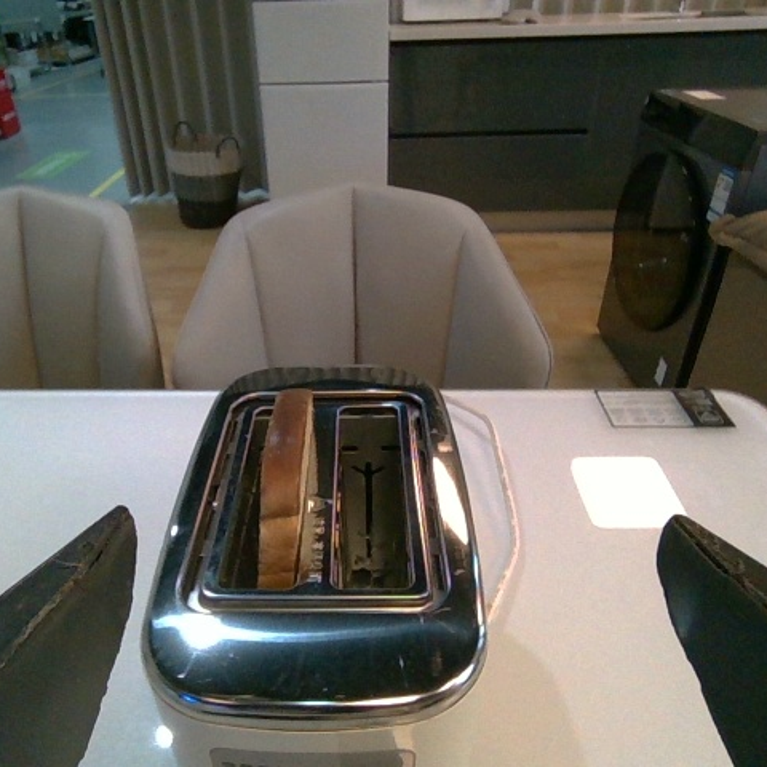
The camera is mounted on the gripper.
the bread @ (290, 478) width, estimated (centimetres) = 2
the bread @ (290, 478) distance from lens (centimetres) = 30
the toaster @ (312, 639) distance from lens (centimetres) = 27
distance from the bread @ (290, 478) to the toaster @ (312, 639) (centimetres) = 7
